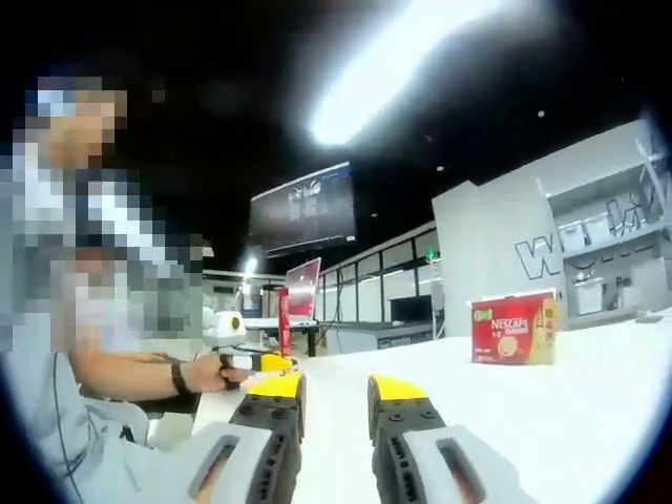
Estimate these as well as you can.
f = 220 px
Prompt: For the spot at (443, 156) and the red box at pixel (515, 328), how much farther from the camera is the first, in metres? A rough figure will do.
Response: approx. 1.8 m

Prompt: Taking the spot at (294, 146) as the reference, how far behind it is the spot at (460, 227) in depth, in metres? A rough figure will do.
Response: approx. 0.5 m

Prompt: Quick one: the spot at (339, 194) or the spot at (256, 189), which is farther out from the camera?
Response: the spot at (256, 189)

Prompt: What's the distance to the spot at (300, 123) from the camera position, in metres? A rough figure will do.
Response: approx. 1.8 m

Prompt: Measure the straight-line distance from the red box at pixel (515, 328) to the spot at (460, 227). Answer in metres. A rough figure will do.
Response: approx. 2.7 m

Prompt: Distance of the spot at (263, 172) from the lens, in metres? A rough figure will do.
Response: approx. 2.6 m

